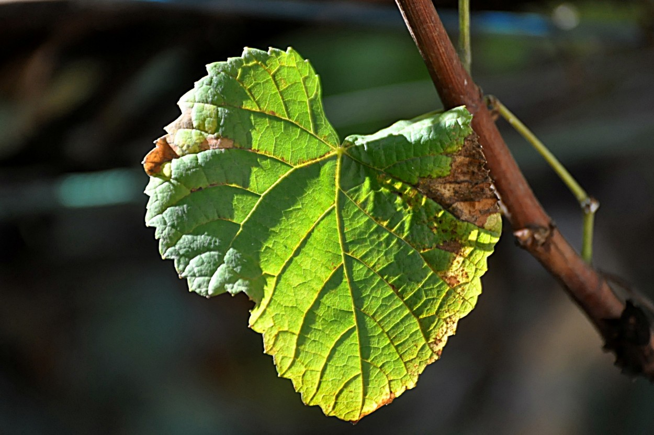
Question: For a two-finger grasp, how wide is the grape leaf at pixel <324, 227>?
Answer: 0.078 metres wide.

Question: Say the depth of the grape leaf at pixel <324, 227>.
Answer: 0.194 metres, roughly.

